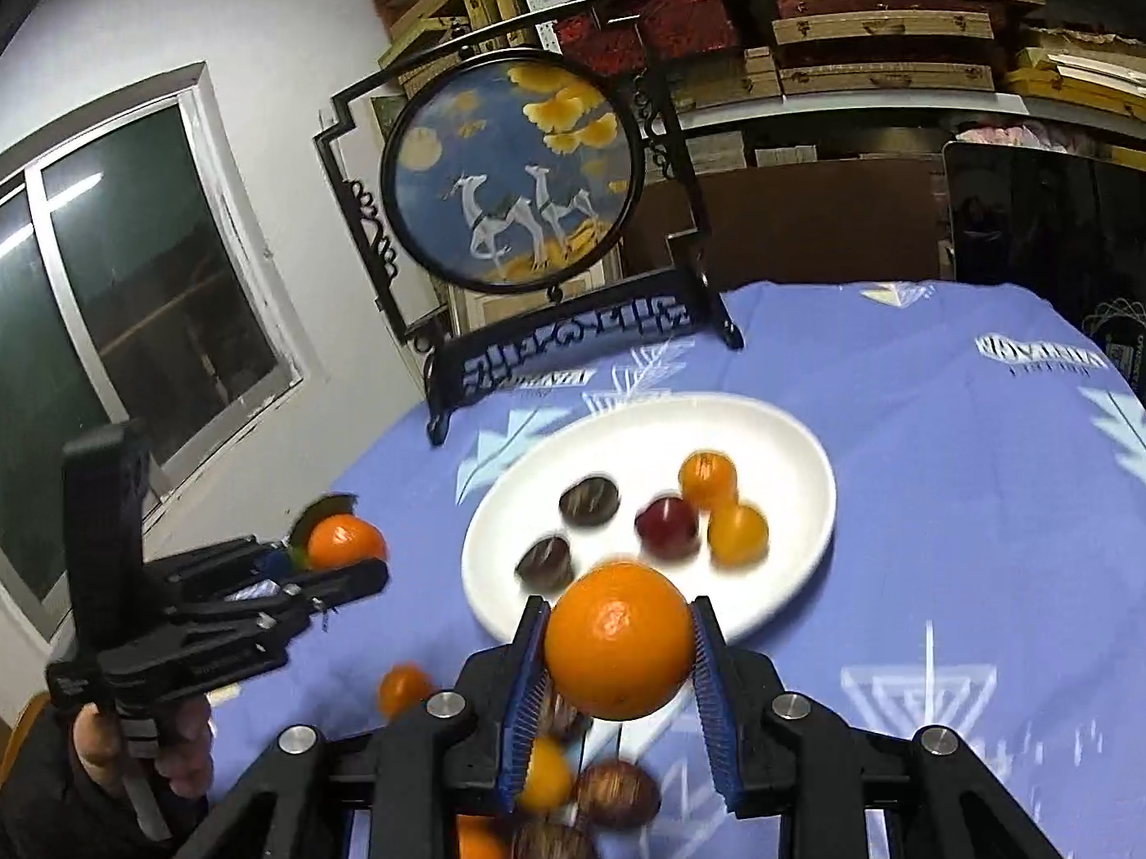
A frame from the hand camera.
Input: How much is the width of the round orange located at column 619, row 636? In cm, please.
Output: 3.2 centimetres
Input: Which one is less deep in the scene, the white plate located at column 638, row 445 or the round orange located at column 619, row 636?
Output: The round orange
